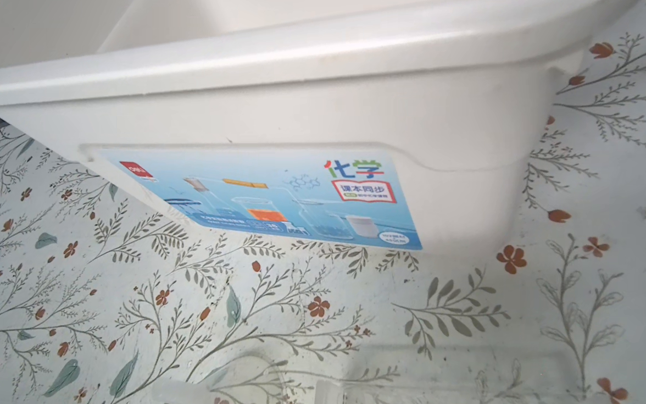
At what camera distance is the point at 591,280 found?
0.648ft

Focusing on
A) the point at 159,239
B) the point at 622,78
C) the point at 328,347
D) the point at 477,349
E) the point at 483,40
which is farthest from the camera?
the point at 159,239

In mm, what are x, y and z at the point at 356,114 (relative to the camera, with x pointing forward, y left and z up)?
(131, -12, 28)

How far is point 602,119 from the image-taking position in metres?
0.245

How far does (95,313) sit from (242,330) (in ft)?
0.486

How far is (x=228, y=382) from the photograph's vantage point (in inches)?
9.69

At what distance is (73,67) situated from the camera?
147 millimetres

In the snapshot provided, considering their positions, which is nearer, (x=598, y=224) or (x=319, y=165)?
(x=319, y=165)

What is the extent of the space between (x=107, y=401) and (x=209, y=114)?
236 mm

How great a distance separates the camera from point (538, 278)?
208mm

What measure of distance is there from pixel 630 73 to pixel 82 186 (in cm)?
51.8

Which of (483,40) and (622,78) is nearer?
(483,40)

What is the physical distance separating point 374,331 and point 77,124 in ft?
0.644

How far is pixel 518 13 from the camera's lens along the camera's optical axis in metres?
0.078

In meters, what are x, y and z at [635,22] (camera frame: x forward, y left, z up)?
(0.275, -0.238, 0.127)

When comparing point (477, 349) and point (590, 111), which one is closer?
point (477, 349)

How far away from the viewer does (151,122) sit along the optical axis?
175 mm

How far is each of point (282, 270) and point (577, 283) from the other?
0.191 m

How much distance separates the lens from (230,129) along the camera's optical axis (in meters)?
0.162

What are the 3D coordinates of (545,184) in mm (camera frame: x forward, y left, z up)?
(236, -147, 10)

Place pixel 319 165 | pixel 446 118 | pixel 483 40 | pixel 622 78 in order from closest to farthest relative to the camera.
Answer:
pixel 483 40 → pixel 446 118 → pixel 319 165 → pixel 622 78

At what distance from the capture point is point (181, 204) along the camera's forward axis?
0.888 ft
